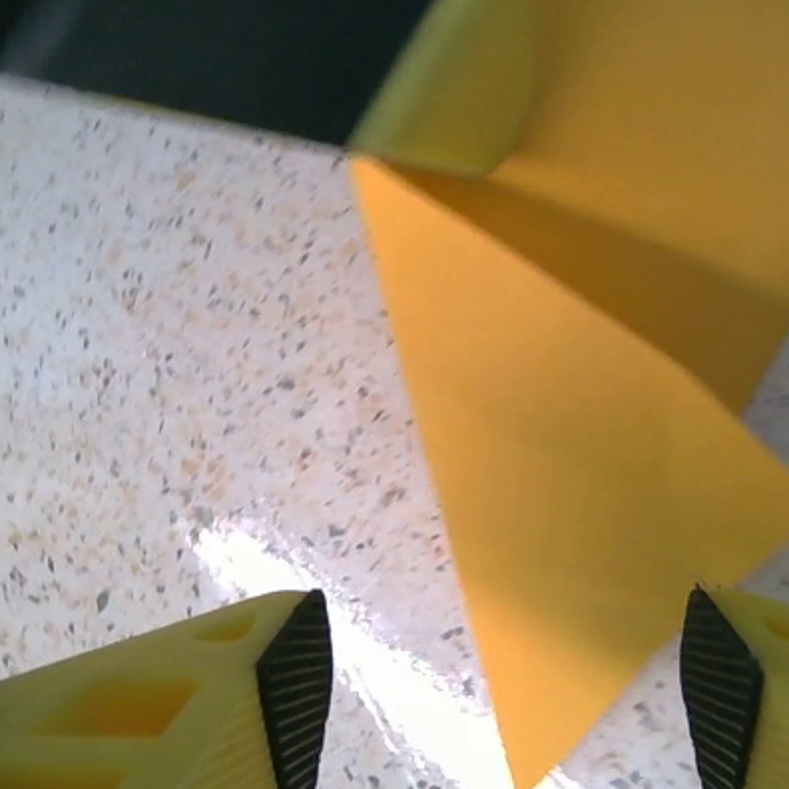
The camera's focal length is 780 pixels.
How far must the end effector move forward until its tips are level with the paper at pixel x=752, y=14? Answer: 11.8 centimeters
Operator question: how far should I jog the arm left/right and up/down to center on the paper? Answer: right by 5.5 centimeters / up by 6.1 centimeters
